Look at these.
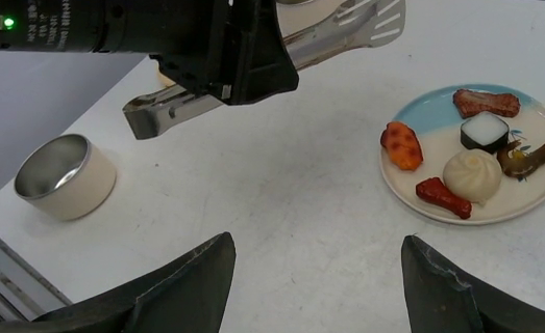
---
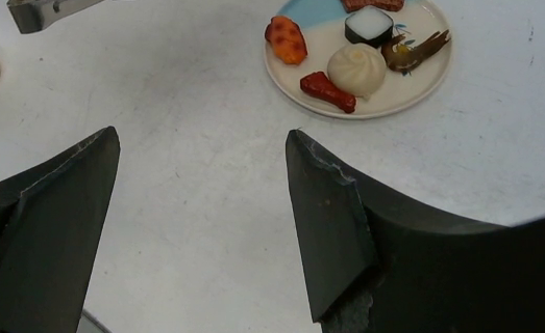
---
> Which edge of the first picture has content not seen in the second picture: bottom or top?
top
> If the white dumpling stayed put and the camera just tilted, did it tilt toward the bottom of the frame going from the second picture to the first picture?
no
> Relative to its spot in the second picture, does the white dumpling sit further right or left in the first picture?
right
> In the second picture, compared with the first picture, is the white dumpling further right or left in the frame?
left
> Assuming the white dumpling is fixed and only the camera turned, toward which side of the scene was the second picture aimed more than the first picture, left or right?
right
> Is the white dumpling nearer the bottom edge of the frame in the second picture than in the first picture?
no
